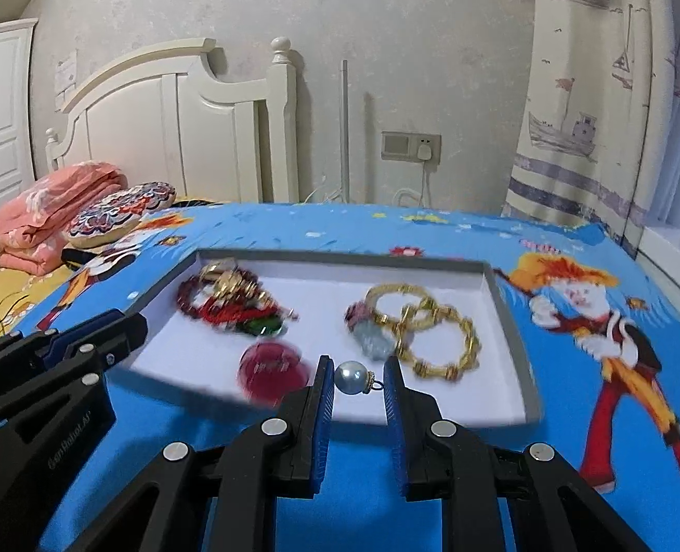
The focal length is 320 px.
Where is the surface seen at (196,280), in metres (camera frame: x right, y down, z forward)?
(-0.143, 0.003, 0.297)

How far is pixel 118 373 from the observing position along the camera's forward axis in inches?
6.86

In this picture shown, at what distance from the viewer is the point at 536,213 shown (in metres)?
0.569

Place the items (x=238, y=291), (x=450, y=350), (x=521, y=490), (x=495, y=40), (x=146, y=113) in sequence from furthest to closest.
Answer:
(x=146, y=113) > (x=495, y=40) > (x=238, y=291) > (x=450, y=350) > (x=521, y=490)

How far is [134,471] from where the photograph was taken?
0.430 ft

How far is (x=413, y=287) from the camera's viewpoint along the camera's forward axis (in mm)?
272

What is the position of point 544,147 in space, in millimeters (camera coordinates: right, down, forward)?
(417, -272, 529)

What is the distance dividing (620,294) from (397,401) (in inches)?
13.88

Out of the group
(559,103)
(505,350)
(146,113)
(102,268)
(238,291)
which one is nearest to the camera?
(505,350)

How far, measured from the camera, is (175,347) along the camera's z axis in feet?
0.740

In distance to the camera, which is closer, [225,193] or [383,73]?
[383,73]

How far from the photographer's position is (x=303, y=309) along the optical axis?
26.4 centimetres

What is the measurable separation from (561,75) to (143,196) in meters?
1.060

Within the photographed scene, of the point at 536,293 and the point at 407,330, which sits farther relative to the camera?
the point at 536,293

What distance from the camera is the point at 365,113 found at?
0.858 meters

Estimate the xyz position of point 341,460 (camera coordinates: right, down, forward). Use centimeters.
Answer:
(0.0, 9.6, 14.8)

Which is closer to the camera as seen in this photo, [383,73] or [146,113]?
[383,73]

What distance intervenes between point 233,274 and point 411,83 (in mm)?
800

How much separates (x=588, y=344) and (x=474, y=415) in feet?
0.453

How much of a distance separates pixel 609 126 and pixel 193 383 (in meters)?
0.728

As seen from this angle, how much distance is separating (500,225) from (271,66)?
773 mm

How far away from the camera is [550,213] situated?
54.9 cm

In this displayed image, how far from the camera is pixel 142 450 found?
145 millimetres
